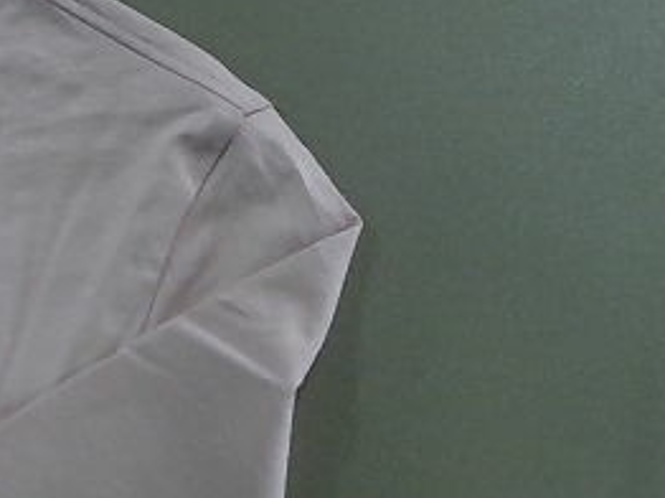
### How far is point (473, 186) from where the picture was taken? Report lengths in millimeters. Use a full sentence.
As far as I can tell, point (473, 186) is 355 millimetres from the camera.

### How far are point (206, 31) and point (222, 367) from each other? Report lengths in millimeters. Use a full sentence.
A string stretched from point (206, 31) to point (222, 367) would measure 107 millimetres.

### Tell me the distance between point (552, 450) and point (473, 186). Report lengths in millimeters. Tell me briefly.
From point (552, 450) to point (473, 186) it is 80 millimetres.

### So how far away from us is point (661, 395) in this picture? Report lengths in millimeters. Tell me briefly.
The distance between the lens and point (661, 395) is 338 millimetres.

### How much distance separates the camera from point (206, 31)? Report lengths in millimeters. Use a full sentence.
From where the picture was taken, point (206, 31) is about 373 millimetres away.

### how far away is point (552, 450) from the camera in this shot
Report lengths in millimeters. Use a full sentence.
Relative to the camera, point (552, 450) sits at a depth of 338 millimetres.

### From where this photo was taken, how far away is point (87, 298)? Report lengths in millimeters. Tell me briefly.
Measured from the camera, point (87, 298) is 358 millimetres away.

